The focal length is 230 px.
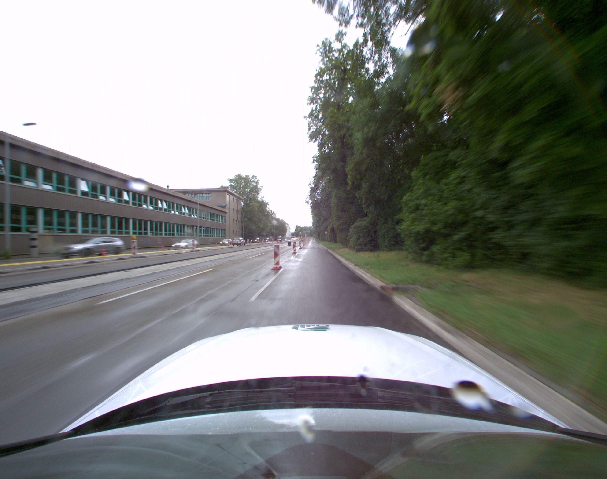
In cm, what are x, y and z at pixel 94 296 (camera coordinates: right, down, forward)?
(-514, 139, 546)

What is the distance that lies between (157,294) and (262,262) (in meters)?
7.88

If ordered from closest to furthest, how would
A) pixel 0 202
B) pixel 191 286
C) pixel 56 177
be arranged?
pixel 191 286
pixel 0 202
pixel 56 177

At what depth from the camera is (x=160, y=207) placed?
3972cm

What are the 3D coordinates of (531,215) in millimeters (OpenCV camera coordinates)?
(5808, -590, 5908)

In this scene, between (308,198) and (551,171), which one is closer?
(551,171)

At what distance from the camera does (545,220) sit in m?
5.56

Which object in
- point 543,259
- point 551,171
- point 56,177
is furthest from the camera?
point 56,177

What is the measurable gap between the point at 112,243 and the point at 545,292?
26.6 metres

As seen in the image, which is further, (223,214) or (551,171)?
(223,214)

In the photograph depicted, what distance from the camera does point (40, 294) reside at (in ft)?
18.9

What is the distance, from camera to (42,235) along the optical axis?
2221 cm

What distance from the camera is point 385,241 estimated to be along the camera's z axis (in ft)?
60.8

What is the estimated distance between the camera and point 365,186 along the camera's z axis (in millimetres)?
18348

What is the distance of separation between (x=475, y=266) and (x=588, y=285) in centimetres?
369

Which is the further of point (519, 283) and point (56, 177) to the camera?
point (56, 177)

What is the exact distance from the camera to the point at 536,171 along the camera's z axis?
15.7 ft

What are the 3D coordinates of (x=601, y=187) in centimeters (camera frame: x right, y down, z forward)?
(522, -89, 404)

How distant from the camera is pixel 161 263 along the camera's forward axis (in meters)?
13.3

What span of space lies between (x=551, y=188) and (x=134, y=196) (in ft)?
157

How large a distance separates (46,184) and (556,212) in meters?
36.6

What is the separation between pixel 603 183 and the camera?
3925mm

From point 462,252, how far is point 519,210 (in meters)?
2.70
